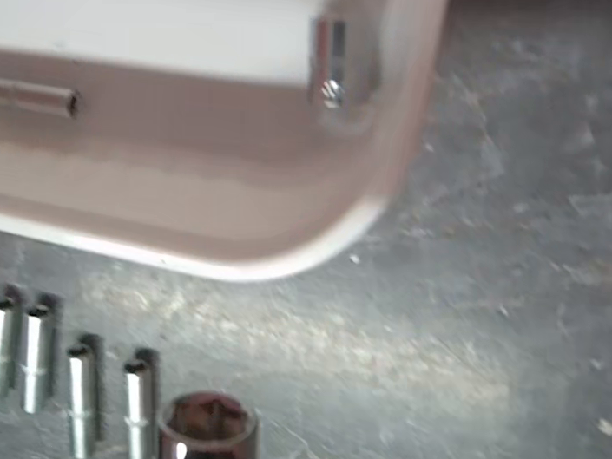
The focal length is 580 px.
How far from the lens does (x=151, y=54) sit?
0.21 meters

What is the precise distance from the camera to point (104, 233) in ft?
0.54

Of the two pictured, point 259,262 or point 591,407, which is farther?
point 591,407

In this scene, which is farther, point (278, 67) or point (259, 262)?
point (278, 67)

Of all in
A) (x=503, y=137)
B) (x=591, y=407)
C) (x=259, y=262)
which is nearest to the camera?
(x=259, y=262)

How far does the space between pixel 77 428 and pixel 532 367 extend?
18.4cm

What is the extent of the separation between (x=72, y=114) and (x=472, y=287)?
0.16 m

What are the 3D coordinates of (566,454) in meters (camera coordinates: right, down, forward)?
(0.086, 0.071, 0.228)

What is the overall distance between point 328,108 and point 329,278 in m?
0.06

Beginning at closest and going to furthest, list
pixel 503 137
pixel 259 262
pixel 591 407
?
pixel 259 262
pixel 503 137
pixel 591 407

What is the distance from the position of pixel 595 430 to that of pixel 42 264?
21.8 cm

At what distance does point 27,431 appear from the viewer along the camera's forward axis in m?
0.27

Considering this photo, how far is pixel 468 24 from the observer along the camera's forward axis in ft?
0.63

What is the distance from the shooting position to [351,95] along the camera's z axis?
20.0 centimetres

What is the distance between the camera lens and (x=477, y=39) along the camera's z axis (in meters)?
0.19

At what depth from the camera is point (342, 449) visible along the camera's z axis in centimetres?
24.4

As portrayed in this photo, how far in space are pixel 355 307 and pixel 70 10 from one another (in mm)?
151

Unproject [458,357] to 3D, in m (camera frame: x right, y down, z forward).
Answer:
(0.051, 0.041, 0.225)

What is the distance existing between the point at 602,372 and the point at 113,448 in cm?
19.7

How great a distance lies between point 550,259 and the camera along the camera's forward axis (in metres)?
0.21

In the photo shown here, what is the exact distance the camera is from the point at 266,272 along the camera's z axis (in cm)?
15.6

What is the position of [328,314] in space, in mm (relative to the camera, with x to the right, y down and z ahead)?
(6, 29, 229)
